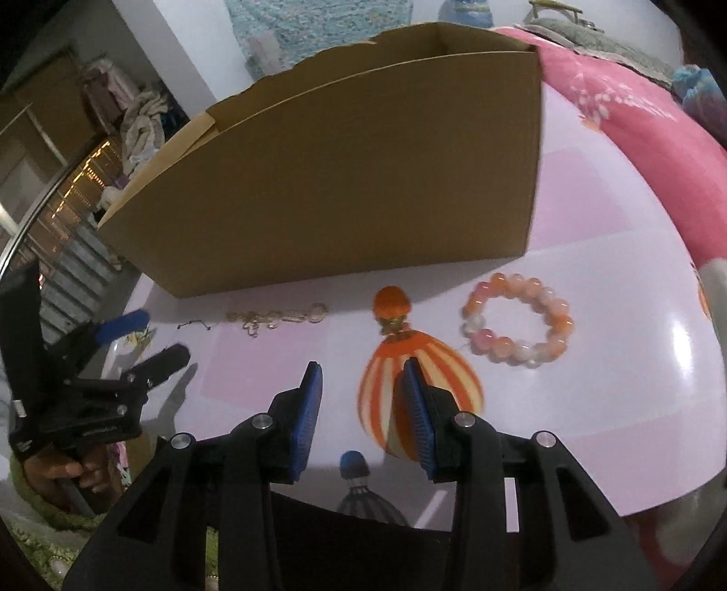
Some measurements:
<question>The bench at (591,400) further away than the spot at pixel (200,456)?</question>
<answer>Yes.</answer>
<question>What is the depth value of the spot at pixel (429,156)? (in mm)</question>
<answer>The spot at pixel (429,156) sits about 96 millimeters away.</answer>
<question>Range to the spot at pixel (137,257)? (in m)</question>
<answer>Somewhere near 0.175 meters.</answer>
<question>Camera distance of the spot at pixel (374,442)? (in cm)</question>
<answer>The camera is 11.9 centimeters from the spot at pixel (374,442).</answer>
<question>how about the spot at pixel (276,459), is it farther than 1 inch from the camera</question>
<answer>Yes.</answer>
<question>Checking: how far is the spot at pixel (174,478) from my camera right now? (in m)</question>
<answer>It's about 0.049 meters away.</answer>
